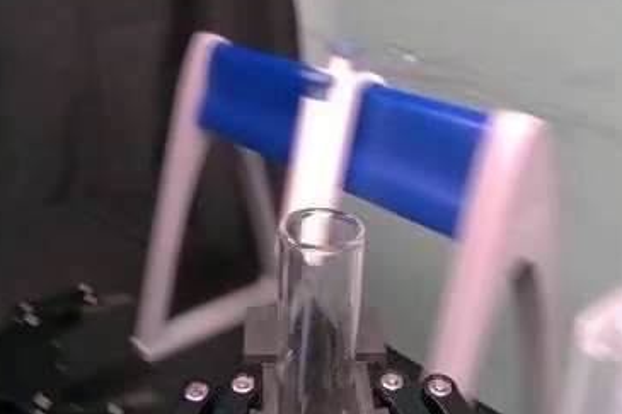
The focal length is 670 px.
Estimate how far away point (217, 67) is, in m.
0.527
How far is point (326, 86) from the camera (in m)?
0.395
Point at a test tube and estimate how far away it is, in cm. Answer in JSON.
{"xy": [319, 239], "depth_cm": 14.3}
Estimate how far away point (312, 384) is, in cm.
14.0
